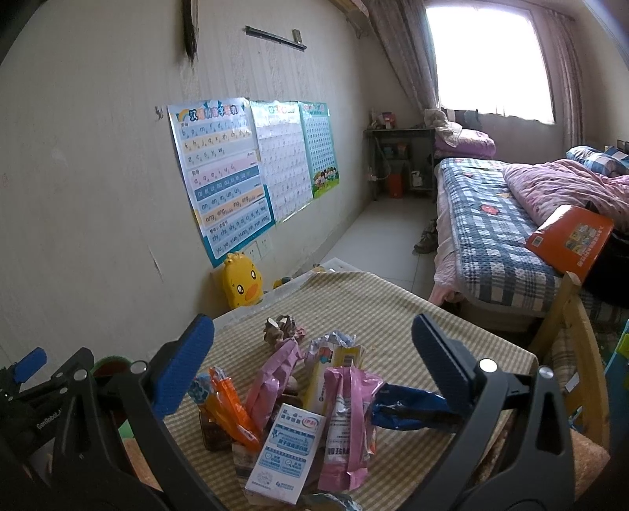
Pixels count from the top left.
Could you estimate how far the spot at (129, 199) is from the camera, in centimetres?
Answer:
That's 51.0 cm.
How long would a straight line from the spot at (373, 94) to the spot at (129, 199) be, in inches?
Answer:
I get 98.1 in.
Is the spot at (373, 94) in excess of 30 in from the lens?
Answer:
Yep
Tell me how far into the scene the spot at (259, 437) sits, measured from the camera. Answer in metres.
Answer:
I'd say 0.213 m.
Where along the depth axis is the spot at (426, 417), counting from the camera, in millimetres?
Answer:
It's about 204 mm away.
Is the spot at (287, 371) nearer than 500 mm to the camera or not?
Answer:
Yep
